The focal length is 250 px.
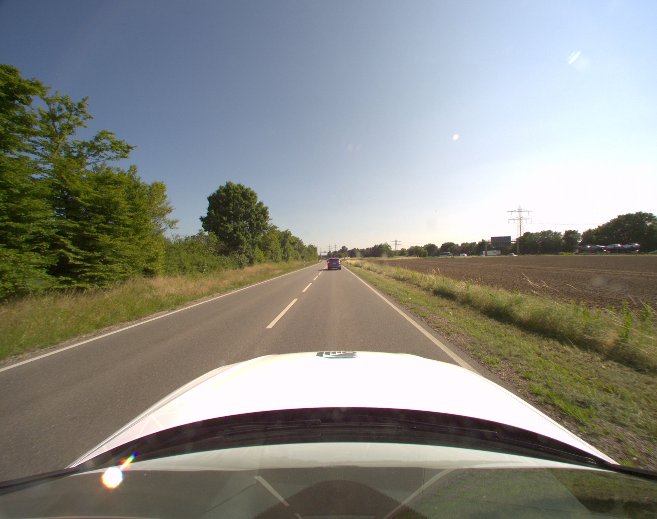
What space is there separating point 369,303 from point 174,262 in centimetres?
1201

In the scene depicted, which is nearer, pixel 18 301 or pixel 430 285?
pixel 18 301

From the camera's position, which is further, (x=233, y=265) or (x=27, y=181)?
(x=233, y=265)

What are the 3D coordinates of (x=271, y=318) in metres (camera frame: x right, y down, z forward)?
(-1.57, 1.52, 6.25)

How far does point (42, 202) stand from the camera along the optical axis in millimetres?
6945

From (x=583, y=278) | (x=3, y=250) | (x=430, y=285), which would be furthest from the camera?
(x=583, y=278)

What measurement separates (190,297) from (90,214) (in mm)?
4391

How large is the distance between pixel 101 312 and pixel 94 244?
3.82 metres

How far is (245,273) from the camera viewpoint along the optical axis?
19620mm

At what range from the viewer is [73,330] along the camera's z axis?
5.48 metres

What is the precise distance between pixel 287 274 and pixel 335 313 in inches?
743

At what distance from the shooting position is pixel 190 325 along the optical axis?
570 cm

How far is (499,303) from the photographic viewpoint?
22.3ft

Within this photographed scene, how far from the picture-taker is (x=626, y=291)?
40.4 ft

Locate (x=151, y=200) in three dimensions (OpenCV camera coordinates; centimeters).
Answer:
(-880, -274, 1188)

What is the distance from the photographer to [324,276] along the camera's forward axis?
831 inches

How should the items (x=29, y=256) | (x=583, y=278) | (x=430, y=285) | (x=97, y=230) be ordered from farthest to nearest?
(x=583, y=278) → (x=430, y=285) → (x=97, y=230) → (x=29, y=256)

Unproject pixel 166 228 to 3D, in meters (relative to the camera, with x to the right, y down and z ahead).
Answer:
(-9.18, -1.62, 13.51)

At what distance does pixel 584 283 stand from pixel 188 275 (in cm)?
2419

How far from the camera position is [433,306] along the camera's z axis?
796cm

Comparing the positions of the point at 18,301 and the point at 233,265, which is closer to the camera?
the point at 18,301

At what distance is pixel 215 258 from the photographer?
753 inches

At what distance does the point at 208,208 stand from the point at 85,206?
15742 mm
